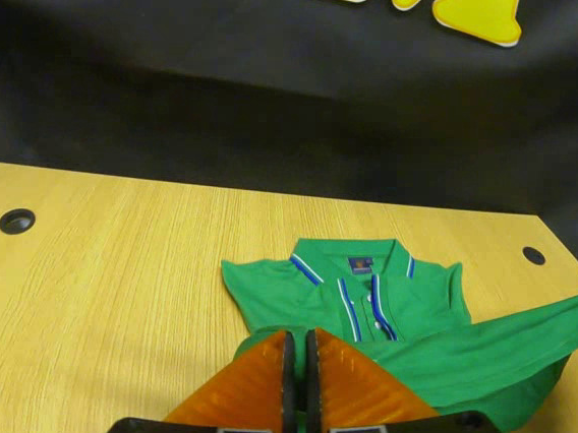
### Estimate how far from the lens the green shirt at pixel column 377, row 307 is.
Close to 34.2 centimetres.

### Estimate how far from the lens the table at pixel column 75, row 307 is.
Close to 27.0 centimetres.

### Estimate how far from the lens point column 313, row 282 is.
Close to 37.7 centimetres.

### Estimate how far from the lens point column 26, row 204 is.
Close to 35.7 centimetres.

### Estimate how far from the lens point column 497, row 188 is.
Close to 50.7 centimetres.

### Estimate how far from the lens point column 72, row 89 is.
Close to 35.0 centimetres.

